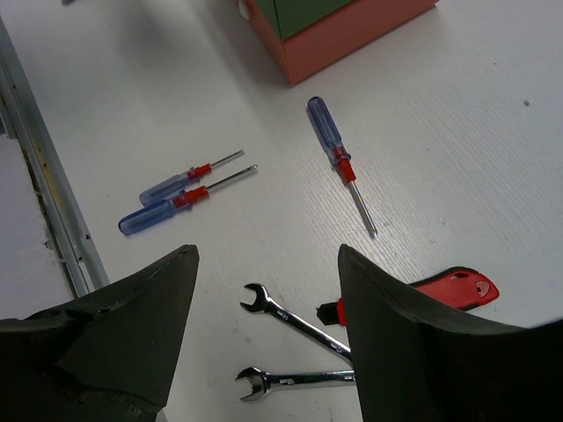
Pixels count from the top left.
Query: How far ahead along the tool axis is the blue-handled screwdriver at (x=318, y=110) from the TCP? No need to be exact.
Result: 10 in
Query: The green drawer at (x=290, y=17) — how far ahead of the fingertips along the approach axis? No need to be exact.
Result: 10 in
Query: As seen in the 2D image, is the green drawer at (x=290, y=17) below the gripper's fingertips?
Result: no
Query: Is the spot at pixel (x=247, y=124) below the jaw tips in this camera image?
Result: no
